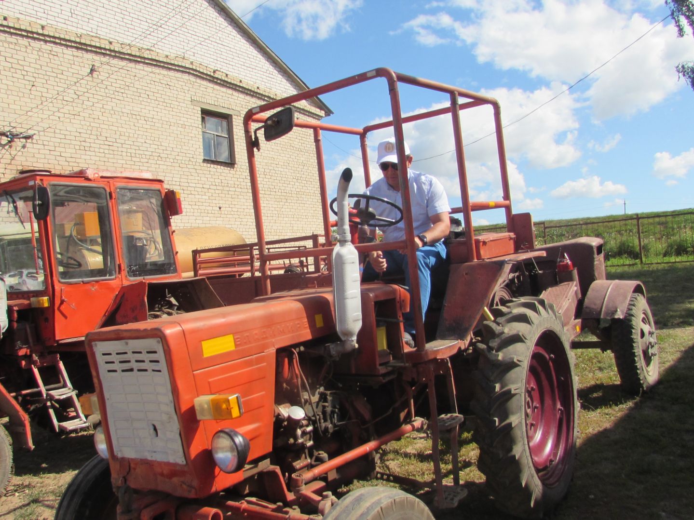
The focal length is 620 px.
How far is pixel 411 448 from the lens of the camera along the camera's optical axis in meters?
4.56

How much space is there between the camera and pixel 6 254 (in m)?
5.44

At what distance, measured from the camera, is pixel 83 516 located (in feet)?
8.72

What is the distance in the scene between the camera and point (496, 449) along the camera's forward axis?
3.12 m

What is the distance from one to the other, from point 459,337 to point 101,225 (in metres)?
3.56

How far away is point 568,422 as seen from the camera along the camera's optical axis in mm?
3847

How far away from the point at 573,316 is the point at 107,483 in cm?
364

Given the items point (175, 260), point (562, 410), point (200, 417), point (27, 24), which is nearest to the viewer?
point (200, 417)

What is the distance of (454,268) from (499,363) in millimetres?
687

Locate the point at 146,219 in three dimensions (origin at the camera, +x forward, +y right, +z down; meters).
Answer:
(5.87, -1.94, -0.39)

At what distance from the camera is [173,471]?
2.24m

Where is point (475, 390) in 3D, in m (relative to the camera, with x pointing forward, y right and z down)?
(3.26, 0.66, 0.68)

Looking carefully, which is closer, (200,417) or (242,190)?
(200,417)

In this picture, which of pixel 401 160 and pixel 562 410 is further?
pixel 562 410

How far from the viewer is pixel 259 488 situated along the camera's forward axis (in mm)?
2572

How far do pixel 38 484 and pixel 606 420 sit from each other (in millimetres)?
4454

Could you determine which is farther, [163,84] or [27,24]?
[163,84]

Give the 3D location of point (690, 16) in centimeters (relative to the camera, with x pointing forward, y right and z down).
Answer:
(1226, 649, -462)

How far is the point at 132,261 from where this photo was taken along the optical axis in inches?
222

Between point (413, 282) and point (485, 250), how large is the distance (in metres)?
1.06

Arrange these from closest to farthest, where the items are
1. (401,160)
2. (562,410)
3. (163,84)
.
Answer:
(401,160), (562,410), (163,84)

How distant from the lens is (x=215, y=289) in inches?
273

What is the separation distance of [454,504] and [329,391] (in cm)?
74
